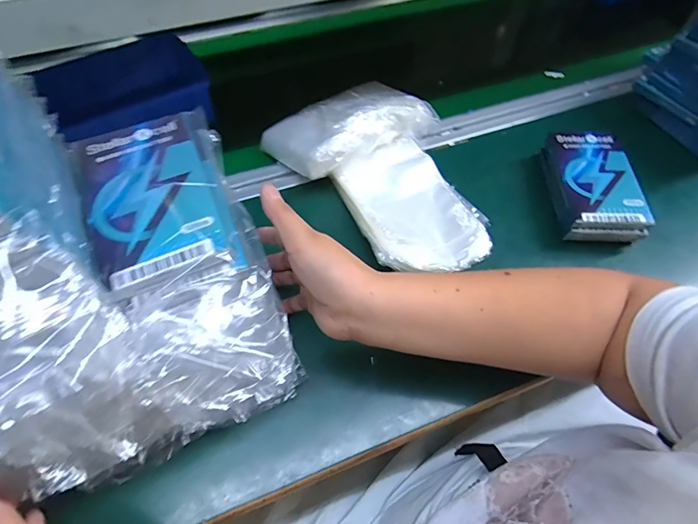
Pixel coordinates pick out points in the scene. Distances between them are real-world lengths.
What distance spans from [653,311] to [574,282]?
48 mm

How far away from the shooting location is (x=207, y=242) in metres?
0.243

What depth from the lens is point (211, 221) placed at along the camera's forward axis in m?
0.251

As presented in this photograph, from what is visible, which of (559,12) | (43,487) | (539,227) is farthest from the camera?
(559,12)

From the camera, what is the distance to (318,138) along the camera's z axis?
42.8 centimetres

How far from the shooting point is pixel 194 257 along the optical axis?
0.240 metres

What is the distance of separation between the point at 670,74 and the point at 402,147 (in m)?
0.348

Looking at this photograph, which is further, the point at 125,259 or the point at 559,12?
the point at 559,12

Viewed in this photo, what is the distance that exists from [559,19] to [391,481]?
84.3 centimetres

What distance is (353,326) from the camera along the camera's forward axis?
276mm

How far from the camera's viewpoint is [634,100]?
1.769 ft

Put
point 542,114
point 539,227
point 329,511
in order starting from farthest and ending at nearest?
1. point 542,114
2. point 539,227
3. point 329,511

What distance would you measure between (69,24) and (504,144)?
0.466 meters

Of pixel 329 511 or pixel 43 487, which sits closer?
pixel 43 487

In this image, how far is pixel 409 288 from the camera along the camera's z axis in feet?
0.897

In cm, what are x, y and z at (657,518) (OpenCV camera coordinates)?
(13.8, 11.4, 17.8)

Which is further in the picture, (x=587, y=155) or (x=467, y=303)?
(x=587, y=155)

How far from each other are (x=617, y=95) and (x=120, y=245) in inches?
25.59

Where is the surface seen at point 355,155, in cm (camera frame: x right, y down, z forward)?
(0.7, -11.7, 44.0)

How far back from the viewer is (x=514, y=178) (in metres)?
0.493

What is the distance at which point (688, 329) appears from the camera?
0.227 metres

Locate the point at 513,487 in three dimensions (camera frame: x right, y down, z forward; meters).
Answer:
(0.127, 0.173, 0.306)

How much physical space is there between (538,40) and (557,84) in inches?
11.14
